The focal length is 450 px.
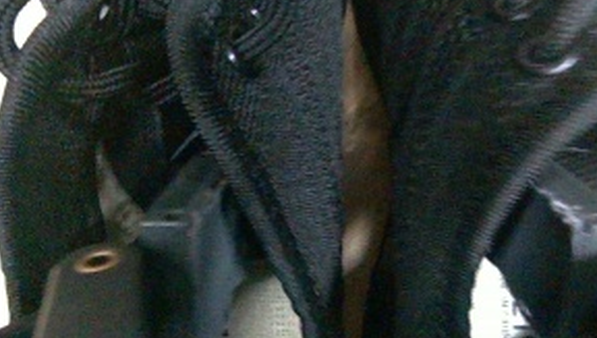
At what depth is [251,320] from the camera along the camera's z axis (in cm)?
12.3

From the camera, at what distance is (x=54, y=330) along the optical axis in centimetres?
6.0

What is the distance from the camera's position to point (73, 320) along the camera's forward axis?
6.1 cm

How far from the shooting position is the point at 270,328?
122 millimetres

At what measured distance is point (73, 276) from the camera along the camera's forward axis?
0.226ft

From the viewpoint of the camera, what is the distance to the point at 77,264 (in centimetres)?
7.1

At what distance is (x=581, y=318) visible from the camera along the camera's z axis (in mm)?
73
